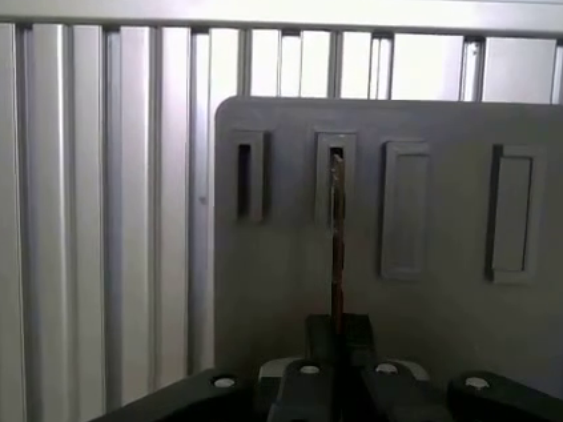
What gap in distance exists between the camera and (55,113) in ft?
0.776

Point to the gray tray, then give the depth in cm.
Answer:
[441, 305], 23.1 cm

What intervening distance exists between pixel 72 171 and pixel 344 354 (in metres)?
0.157

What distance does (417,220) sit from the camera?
21.9cm

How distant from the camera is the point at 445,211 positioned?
0.223 metres

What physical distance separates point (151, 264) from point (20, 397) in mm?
95

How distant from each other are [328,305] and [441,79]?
11.0cm

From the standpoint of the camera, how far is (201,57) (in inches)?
9.02

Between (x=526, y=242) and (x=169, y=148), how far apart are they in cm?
15.9

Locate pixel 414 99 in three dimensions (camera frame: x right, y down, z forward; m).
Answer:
(0.057, -0.048, 0.223)

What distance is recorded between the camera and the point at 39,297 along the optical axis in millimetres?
251

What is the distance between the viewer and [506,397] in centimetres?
11.2

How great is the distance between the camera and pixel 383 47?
0.223 m

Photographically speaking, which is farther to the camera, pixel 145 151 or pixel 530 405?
pixel 145 151

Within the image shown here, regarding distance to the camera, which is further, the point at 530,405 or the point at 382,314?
the point at 382,314

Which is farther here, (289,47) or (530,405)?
(289,47)

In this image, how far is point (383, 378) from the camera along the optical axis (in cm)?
11.9

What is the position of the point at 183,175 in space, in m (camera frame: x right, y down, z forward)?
(-0.044, -0.016, 0.237)
